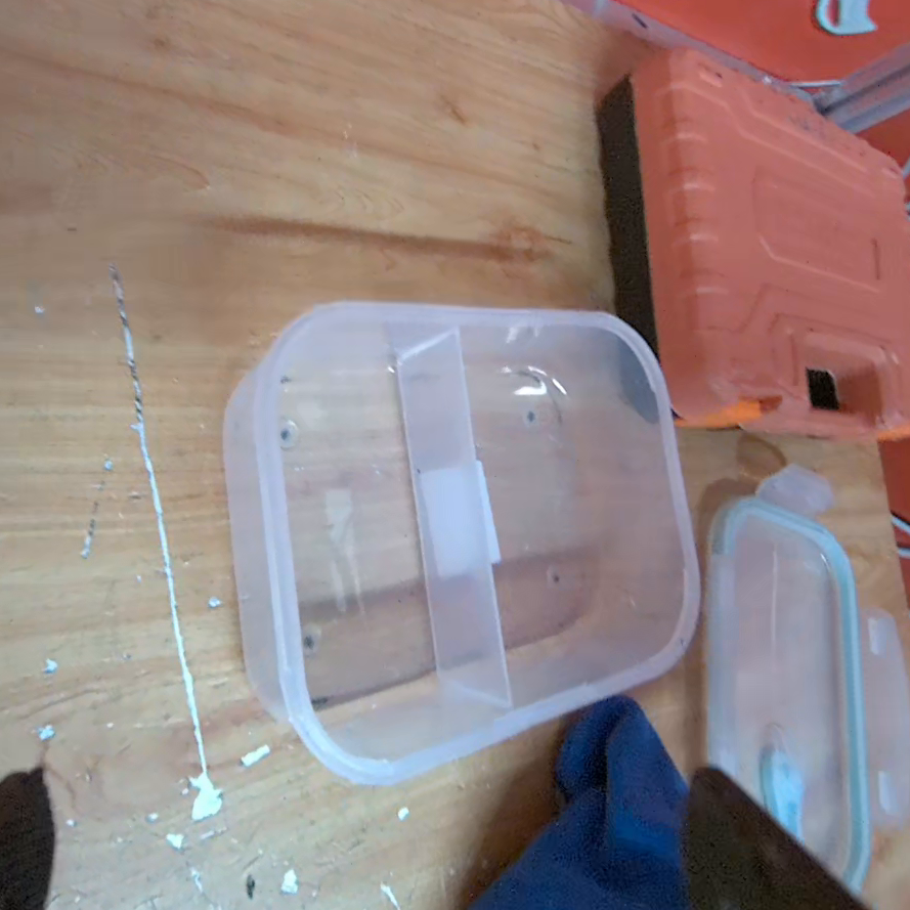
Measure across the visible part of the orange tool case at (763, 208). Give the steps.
Real size ≈ 19.2 cm
Endpoints: (750, 79), (787, 433)
Size in pixels = √((787 − 750)² + (433 − 79)²) = 356 px
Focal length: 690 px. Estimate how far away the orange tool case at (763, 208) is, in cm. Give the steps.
Distance = focal length × real size / size in pixels = 690 × 19.2 / 356 = 37.2 cm
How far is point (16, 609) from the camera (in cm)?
21.4
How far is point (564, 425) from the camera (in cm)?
35.5
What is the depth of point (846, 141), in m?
0.45
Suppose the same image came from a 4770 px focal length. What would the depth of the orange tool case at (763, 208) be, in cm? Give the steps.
Distance = focal length × real size / size in pixels = 4770 × 19.2 / 356 = 257.3 cm
